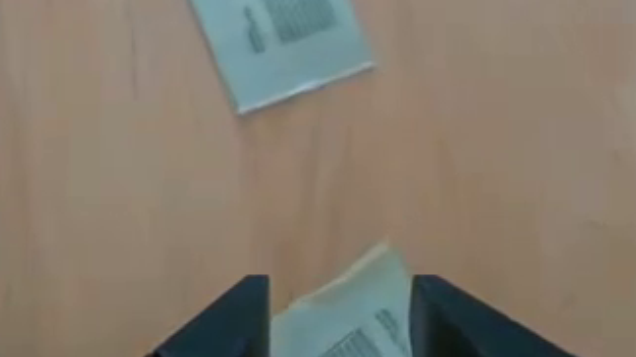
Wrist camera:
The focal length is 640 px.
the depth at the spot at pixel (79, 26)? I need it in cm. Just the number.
13.7
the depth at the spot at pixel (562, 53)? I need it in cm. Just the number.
15.8
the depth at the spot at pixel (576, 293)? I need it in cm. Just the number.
14.3
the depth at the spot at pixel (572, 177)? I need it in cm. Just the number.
15.0
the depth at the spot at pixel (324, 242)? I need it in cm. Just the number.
13.5
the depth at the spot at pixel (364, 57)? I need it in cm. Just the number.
14.8
